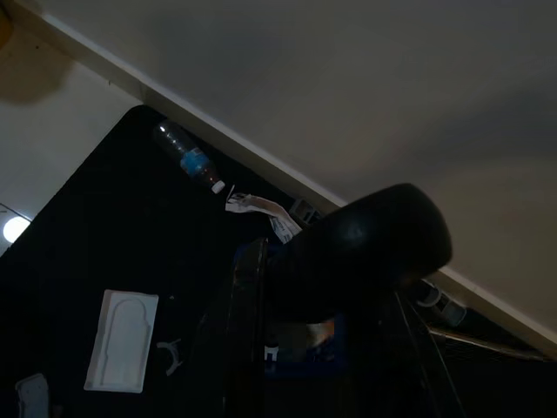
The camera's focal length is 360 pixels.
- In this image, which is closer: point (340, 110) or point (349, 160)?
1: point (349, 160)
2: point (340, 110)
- 2: point (340, 110)
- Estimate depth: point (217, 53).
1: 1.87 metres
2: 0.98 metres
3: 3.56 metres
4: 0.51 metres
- 4: 0.51 metres
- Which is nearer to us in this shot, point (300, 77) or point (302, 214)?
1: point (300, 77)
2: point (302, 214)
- 1: point (300, 77)
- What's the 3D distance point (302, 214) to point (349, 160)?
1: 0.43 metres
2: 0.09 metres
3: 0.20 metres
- 3: 0.20 metres
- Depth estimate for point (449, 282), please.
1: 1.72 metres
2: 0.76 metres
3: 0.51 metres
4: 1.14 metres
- 2: 0.76 metres
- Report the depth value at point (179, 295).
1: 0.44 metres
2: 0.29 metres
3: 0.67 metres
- 3: 0.67 metres
